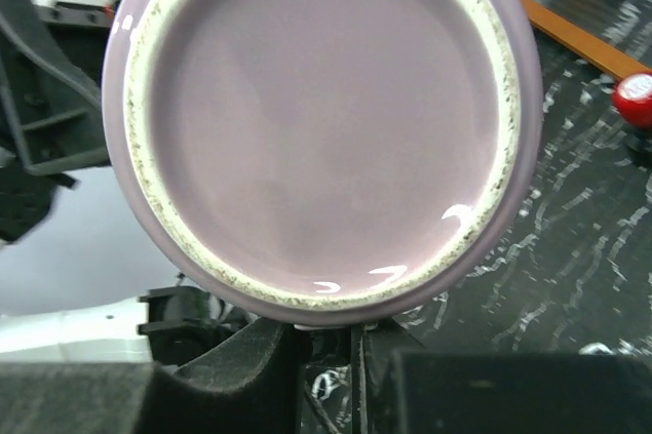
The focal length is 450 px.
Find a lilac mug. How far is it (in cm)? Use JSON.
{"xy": [323, 111], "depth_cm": 8.8}
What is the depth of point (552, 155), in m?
0.436
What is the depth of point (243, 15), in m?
0.084
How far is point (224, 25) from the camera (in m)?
0.085
